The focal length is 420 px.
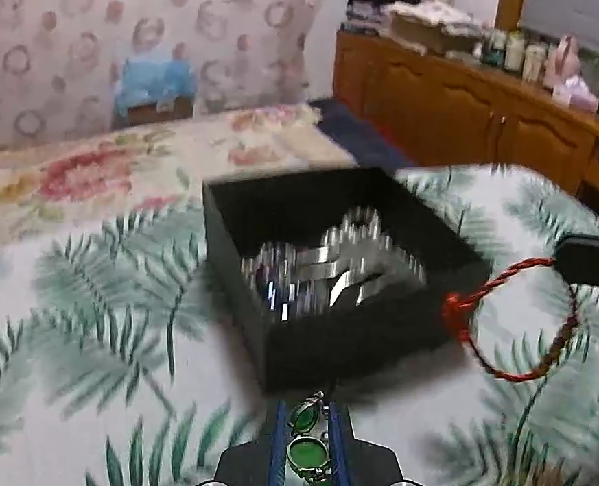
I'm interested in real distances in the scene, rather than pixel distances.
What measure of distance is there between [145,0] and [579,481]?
6.987 feet

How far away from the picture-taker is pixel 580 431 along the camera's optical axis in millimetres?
183

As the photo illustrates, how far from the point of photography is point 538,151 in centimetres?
125.5

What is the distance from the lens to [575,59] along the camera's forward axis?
1262mm

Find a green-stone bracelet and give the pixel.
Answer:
[307, 452]

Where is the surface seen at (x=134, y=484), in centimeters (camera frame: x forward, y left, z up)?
(15.3, 7.4, -10.4)

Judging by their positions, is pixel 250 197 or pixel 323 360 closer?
pixel 323 360

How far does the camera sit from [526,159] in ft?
4.30

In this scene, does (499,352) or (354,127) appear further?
(354,127)

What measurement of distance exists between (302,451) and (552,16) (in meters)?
2.06

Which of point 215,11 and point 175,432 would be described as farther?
point 215,11

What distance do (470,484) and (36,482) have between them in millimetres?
206

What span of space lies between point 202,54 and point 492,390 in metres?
2.06

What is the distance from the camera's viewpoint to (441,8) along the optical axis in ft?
5.48

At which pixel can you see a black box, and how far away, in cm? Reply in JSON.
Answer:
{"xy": [344, 264], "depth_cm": 24.4}

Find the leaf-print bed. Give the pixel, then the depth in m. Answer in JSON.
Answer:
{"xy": [36, 354], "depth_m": 0.207}

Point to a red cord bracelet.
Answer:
[508, 321]

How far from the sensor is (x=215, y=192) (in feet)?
0.85

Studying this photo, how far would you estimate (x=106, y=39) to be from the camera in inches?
65.06

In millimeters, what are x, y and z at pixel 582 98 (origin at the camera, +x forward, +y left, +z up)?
(1156, -952, 539)

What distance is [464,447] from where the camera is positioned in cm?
17.8
